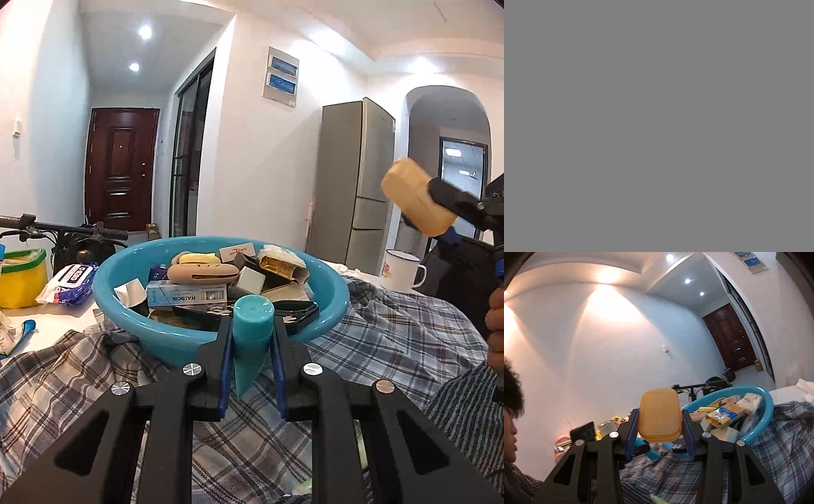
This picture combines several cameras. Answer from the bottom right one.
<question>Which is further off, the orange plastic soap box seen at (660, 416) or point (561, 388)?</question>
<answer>The farther one is point (561, 388).</answer>
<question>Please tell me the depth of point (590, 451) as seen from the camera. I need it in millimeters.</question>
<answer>About 60 mm.</answer>
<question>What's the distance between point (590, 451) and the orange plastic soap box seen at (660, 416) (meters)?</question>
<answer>Roughly 0.070 m in a straight line.</answer>
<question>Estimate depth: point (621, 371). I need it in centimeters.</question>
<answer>Estimated at 101.3 cm.</answer>
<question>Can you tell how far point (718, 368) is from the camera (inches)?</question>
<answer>It's about 117.0 in away.</answer>
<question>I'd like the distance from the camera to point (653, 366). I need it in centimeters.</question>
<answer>Looks like 128.9 cm.</answer>
